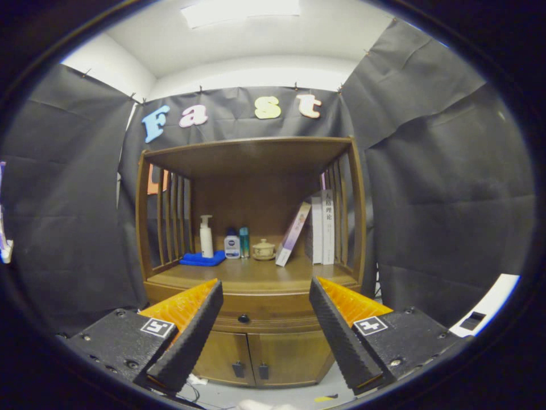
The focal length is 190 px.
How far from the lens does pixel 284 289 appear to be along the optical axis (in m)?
0.381

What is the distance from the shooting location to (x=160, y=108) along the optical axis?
46.68 inches

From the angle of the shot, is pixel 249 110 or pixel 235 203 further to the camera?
pixel 249 110

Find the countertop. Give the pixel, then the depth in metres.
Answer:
[248, 274], 0.497 metres

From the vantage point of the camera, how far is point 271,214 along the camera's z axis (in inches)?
29.29

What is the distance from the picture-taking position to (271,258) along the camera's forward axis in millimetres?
659

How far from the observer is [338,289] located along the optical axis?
11.7 cm

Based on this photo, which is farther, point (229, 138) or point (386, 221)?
point (229, 138)

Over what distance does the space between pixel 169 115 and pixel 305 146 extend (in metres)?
1.355

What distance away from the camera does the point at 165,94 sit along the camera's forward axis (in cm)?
125.8

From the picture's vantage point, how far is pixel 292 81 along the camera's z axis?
1.340m

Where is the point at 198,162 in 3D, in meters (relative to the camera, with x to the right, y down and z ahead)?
(-0.226, -0.152, 0.529)

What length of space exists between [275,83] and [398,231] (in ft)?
5.318

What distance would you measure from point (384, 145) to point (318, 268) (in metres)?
0.904

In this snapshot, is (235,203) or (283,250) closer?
(283,250)

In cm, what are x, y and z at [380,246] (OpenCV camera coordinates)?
(64.1, 27.4, 94.6)

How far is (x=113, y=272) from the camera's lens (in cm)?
82.3

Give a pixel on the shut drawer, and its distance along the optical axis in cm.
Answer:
(259, 315), 35.5 cm

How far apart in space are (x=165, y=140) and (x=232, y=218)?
38.96 inches
